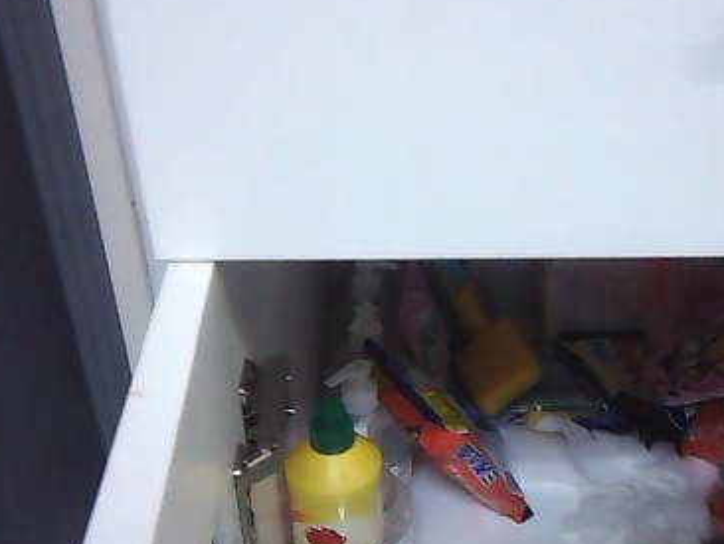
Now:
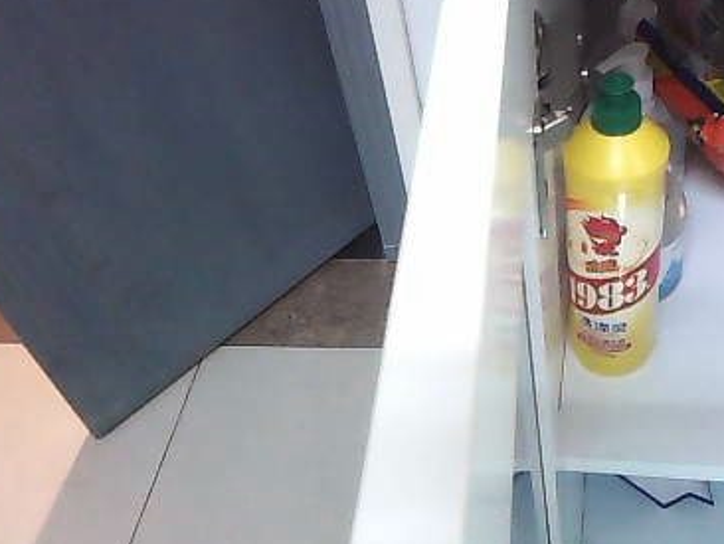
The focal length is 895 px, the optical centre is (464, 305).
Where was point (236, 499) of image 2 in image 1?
out of view
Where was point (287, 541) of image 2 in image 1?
out of view
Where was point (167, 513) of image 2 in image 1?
out of view
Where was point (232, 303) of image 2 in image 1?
out of view
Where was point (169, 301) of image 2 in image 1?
out of view
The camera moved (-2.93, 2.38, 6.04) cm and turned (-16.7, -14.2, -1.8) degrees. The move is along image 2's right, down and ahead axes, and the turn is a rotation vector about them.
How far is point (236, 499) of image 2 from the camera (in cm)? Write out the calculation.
Same point in image 1: out of view, so can't triangulate
Depth ≈ 128.7 cm
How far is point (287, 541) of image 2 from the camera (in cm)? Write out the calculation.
Same point in image 1: out of view, so can't triangulate
Depth ≈ 122.6 cm
